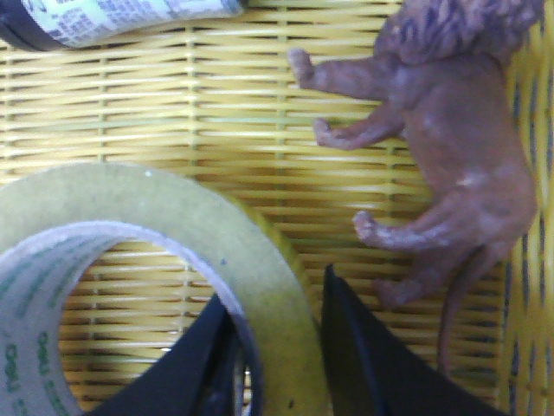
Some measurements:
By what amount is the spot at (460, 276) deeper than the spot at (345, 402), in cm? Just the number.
5
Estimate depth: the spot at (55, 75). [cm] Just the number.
17
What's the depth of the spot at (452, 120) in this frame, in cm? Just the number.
12
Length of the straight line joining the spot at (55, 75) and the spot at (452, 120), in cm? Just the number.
14
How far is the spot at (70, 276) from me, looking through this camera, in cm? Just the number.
14
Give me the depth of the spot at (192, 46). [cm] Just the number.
16
